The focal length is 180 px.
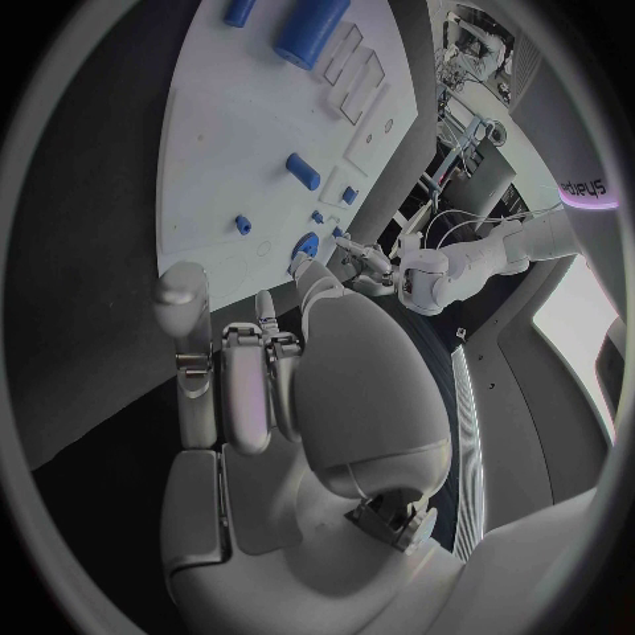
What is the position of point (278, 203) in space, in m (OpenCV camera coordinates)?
(-0.038, -0.103, 0.184)

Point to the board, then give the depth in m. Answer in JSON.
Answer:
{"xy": [212, 173], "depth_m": 0.107}

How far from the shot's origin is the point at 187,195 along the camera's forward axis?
0.102m

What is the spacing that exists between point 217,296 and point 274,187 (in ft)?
0.469

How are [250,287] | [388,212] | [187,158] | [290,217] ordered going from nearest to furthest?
[187,158] → [290,217] → [250,287] → [388,212]

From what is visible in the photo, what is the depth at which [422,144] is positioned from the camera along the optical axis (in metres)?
0.364

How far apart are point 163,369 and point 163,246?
20.6cm

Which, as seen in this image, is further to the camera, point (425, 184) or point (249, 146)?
point (425, 184)

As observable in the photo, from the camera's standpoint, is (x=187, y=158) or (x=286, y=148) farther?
(x=286, y=148)

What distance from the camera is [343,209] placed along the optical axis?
0.328 metres

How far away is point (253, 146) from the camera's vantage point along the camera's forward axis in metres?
0.116

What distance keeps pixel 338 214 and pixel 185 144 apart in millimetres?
295

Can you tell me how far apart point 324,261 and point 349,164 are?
8.78 inches

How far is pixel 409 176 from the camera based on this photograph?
47.2cm

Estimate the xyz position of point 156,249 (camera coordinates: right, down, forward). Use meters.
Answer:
(-0.142, -0.049, 0.121)

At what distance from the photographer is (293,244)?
0.289 m

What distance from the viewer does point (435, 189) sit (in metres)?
1.078

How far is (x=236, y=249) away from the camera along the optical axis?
0.200 meters
